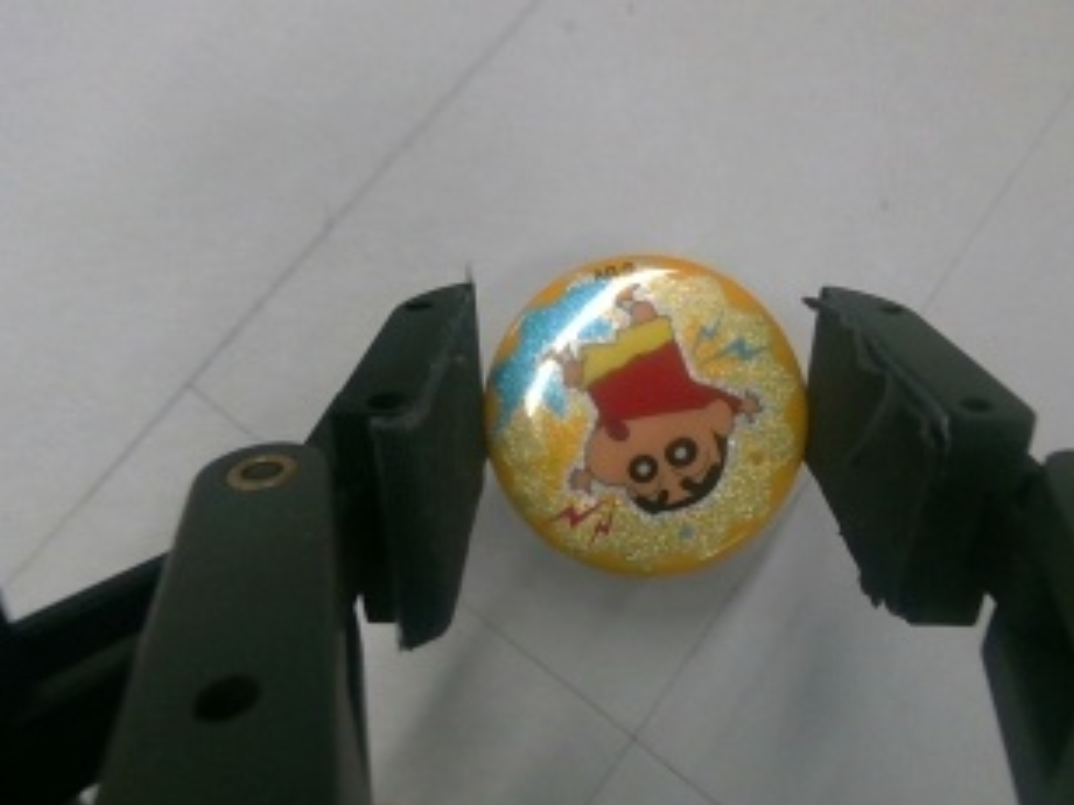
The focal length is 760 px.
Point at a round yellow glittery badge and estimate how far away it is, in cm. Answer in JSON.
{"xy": [641, 383], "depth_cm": 9.3}
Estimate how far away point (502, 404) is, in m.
0.10
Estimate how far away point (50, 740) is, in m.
0.06
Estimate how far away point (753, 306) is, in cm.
9.8
